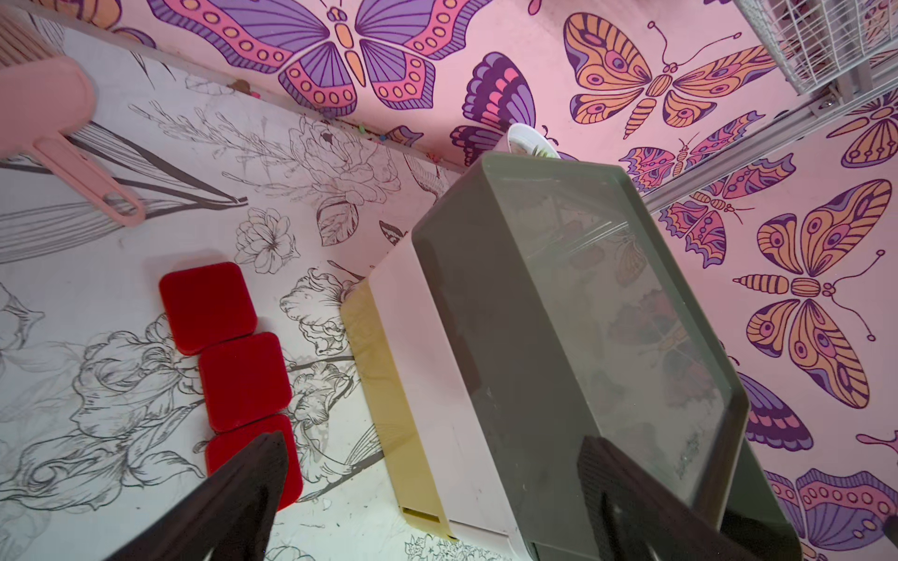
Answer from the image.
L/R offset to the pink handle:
Left: 26 cm
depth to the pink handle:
24 cm
